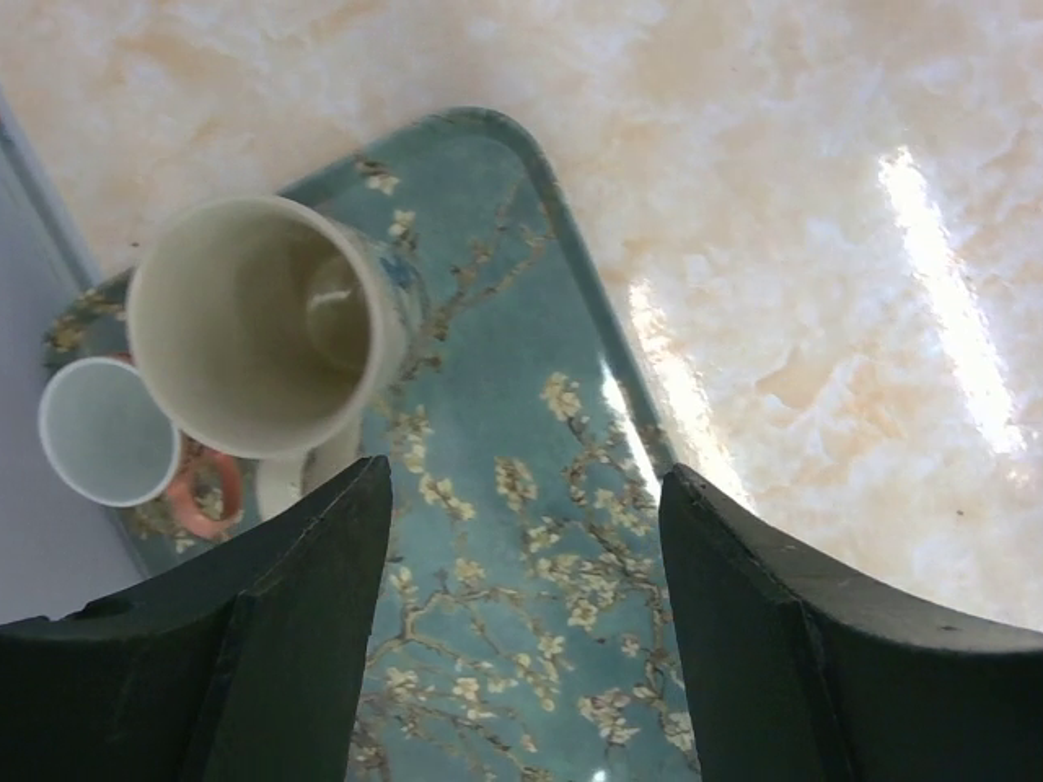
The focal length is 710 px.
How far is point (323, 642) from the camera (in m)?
0.10
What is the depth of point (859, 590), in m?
0.08
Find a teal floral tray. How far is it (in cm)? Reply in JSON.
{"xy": [523, 685], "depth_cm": 41.0}
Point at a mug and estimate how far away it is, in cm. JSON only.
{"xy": [274, 316], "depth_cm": 34.0}
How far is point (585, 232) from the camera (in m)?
0.37
